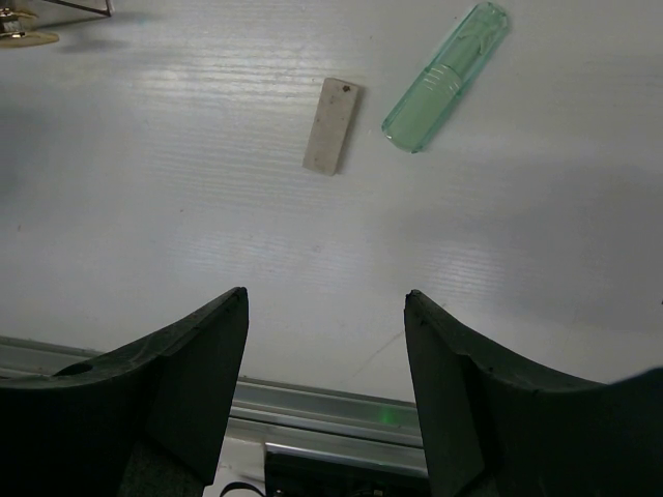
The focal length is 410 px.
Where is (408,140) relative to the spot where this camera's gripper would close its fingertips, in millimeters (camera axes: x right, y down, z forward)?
(44, -79, 81)

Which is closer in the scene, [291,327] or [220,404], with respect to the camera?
[220,404]

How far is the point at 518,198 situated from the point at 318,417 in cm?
23.3

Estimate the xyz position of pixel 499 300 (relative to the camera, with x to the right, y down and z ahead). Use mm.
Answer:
(105, 37, 269)

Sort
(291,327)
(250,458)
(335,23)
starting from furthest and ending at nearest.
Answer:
(250,458) → (291,327) → (335,23)

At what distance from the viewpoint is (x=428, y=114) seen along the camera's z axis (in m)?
0.224

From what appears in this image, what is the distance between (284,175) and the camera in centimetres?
26.5

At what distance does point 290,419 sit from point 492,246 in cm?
22.1

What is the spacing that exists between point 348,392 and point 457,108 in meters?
0.222

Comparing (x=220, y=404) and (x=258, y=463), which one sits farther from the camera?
(x=258, y=463)

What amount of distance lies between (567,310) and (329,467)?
9.08 inches

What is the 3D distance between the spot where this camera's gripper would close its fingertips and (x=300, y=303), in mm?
151

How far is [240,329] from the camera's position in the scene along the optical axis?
13.9 cm

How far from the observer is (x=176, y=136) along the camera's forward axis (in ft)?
0.880

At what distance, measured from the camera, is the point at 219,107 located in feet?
0.840

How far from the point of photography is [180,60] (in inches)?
9.86

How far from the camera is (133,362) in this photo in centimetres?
8.0

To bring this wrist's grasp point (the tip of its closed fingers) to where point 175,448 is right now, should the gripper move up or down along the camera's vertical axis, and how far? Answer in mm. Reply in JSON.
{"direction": "down", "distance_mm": 24}

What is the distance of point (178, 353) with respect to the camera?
0.286ft

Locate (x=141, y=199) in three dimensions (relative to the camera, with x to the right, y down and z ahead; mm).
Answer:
(-143, -33, 290)

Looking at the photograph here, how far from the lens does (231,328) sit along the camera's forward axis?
0.419ft

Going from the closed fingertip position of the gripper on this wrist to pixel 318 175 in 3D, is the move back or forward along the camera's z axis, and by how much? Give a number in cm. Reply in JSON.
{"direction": "forward", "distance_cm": 11.1}

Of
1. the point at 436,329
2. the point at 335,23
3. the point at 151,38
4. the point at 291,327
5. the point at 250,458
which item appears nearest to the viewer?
the point at 436,329

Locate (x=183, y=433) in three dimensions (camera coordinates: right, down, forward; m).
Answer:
(-0.035, 0.042, 0.090)

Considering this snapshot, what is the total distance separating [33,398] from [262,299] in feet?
0.842

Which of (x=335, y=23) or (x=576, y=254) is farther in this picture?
(x=576, y=254)

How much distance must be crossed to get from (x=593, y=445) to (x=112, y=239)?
1.092 ft
